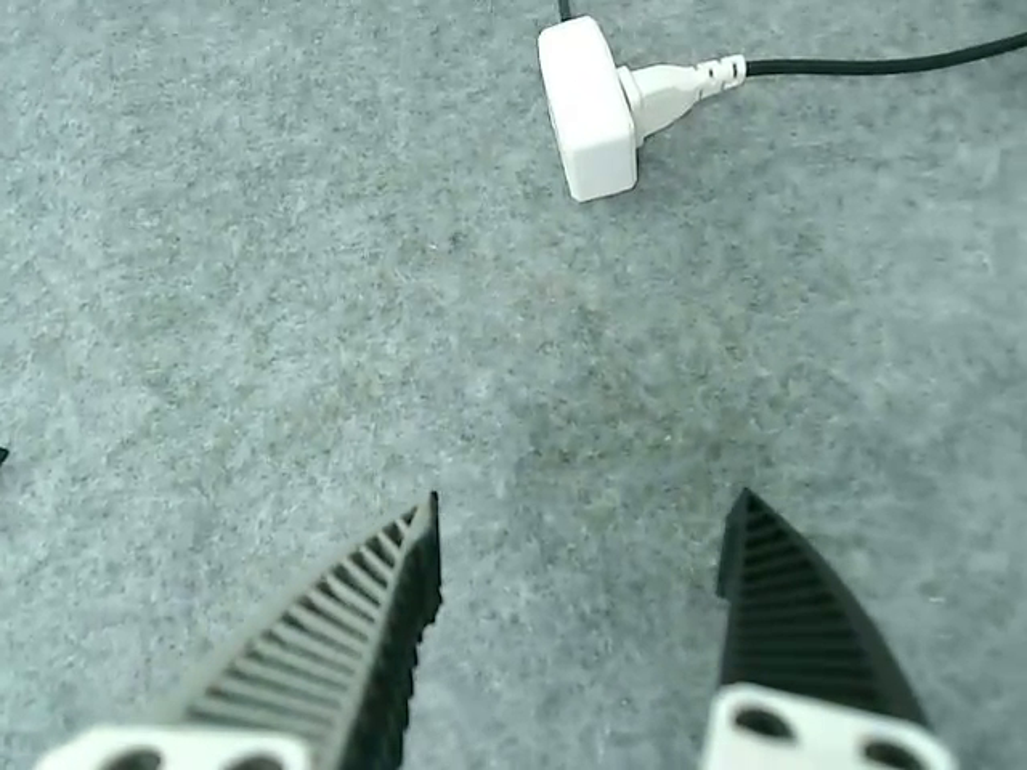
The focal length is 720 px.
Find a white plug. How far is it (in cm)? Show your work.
Pixel: (604, 108)
Edge pixels: (550, 117), (745, 68)
Size in pixels = √((745 - 550)² + (117 - 68)²) = 201 px
Physical size ≈ 6.0 cm
Distance from the camera = focal length × physical size / size in pixels = 720 × 6.0 / 201 = 21.5 cm
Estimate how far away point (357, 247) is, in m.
0.237
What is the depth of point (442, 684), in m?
0.193
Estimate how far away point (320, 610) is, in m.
0.096
